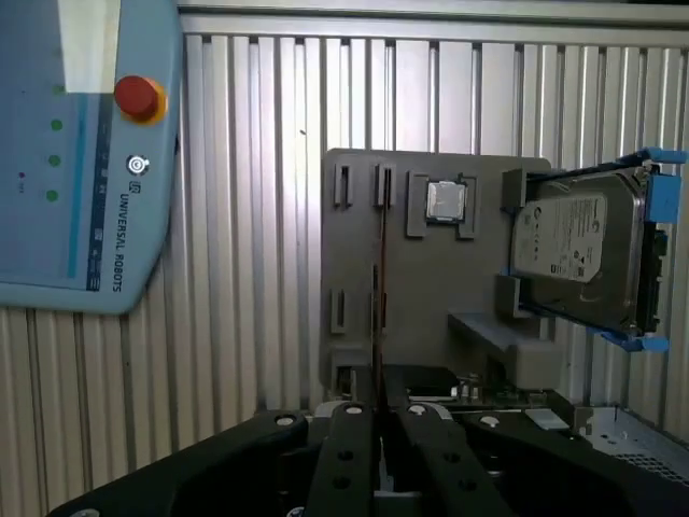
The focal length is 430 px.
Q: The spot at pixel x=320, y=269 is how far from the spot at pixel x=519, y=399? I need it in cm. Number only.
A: 19.5
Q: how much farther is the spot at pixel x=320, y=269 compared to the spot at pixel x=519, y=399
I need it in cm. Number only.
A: 5.4
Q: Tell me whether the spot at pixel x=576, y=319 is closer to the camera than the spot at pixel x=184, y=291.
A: Yes
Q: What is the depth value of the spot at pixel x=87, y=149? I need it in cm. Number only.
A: 33.4
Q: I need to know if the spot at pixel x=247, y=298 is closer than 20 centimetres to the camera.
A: No
